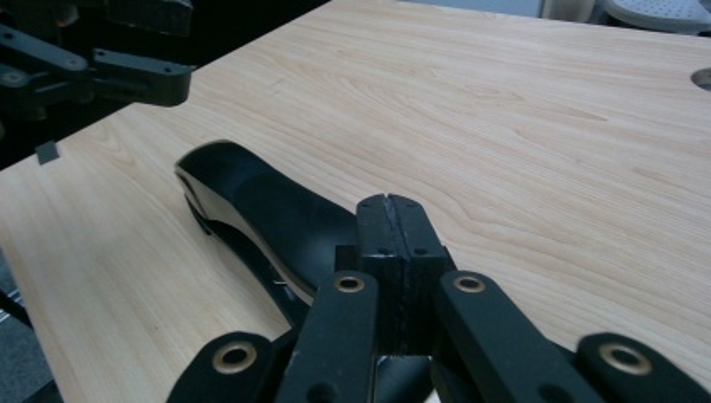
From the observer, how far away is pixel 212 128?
0.399 metres

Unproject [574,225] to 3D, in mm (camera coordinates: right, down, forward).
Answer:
(146, 16, 241)

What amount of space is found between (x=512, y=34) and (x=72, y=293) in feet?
1.701

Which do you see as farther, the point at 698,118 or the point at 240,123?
the point at 240,123

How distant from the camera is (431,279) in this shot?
68 millimetres

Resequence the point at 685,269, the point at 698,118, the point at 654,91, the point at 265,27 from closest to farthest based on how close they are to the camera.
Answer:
the point at 685,269 → the point at 698,118 → the point at 654,91 → the point at 265,27

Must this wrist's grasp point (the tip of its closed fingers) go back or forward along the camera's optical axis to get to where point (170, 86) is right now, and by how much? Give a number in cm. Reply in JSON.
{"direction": "forward", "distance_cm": 6.6}

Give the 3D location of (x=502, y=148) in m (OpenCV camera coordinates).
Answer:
(0.123, -0.044, 0.305)

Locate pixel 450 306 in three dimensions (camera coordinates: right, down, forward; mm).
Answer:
(16, 18, 62)

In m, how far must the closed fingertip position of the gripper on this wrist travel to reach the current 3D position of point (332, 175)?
0.205

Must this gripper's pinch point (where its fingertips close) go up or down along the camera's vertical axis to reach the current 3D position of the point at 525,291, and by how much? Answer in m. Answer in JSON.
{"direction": "down", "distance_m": 0.047}

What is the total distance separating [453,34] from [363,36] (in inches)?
4.90

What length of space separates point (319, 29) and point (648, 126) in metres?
0.440

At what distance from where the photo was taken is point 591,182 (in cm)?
26.4

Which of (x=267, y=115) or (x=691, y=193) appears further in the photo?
(x=267, y=115)

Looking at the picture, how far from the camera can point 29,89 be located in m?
0.148

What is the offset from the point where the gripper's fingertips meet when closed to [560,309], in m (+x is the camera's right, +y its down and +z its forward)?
(0.107, 0.054, 0.091)

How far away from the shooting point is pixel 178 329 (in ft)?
0.758

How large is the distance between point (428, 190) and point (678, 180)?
172 millimetres

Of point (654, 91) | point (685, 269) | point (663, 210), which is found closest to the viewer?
point (685, 269)

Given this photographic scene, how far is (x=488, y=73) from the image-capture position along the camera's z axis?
39.2 centimetres

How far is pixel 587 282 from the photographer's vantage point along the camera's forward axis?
21.2 centimetres

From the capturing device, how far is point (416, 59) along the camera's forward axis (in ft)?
1.435

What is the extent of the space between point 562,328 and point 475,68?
0.986ft

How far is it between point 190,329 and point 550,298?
22.0cm

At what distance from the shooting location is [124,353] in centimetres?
22.5

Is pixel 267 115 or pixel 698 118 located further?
pixel 267 115
